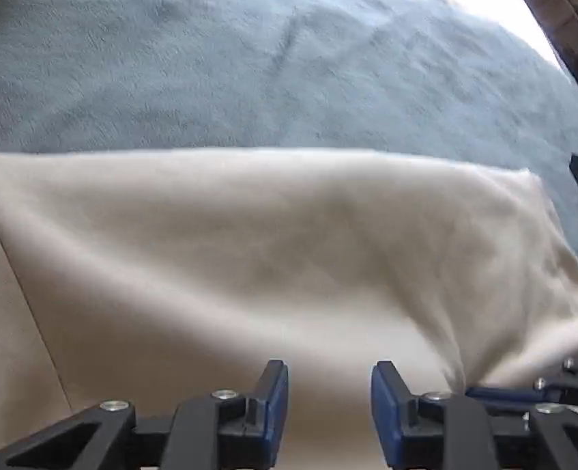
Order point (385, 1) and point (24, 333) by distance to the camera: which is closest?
point (24, 333)
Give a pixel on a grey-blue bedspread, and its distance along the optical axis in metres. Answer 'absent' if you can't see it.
(188, 60), 0.317 m
